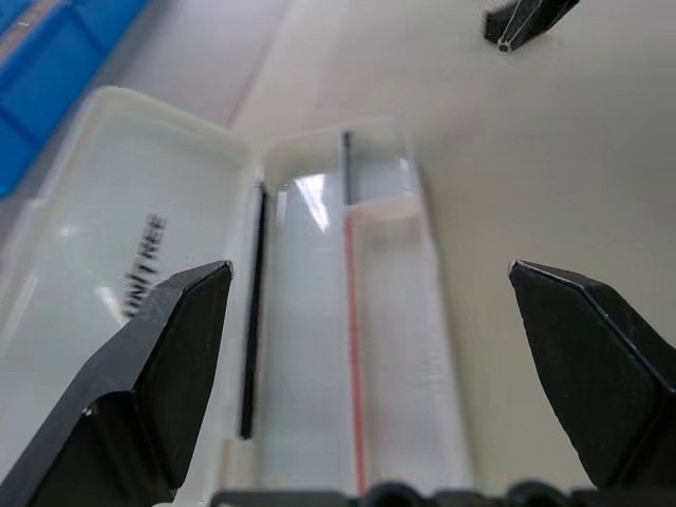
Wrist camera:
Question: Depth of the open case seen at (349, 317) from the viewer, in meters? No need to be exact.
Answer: 0.18 m or so.

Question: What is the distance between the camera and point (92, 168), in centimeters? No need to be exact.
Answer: Looks like 18 cm.

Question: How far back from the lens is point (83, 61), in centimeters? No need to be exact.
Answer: I'd say 38 cm.

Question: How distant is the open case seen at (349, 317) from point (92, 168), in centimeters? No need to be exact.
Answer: Straight line: 13 cm.

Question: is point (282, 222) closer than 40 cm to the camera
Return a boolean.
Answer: True

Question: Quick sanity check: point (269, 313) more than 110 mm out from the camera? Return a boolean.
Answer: True

